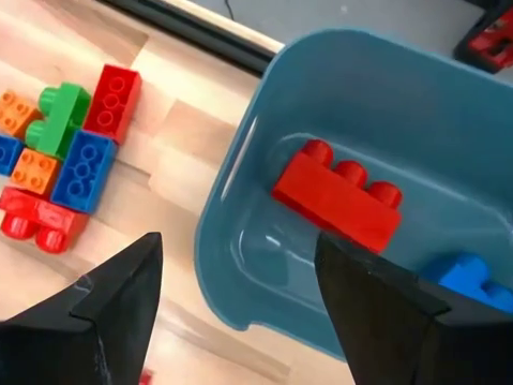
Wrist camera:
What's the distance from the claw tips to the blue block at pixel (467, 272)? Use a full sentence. Measured from the fingertips, the blue block at pixel (467, 272) is 245mm away.
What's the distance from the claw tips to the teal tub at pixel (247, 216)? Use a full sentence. Measured from the fingertips, the teal tub at pixel (247, 216) is 193mm away.
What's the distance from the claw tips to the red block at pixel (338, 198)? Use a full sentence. Measured from the fingertips, the red block at pixel (338, 198) is 182mm away.
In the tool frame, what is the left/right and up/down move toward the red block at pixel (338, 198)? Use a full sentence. To center the red block at pixel (338, 198) on the tool axis, the gripper moves 86mm right and 45mm down.
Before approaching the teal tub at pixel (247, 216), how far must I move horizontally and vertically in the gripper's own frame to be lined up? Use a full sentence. The in-plane displacement from the gripper axis to the teal tub at pixel (247, 216) amounts to 18mm right and 71mm down.
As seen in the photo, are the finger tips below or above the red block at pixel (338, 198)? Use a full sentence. The finger tips appear below the red block at pixel (338, 198) in the photo.
